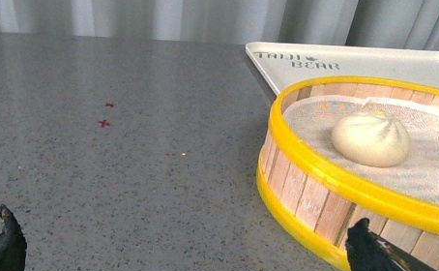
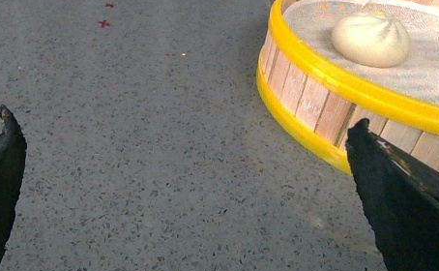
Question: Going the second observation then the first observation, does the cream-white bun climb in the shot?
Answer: No

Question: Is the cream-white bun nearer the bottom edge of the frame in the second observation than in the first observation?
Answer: No

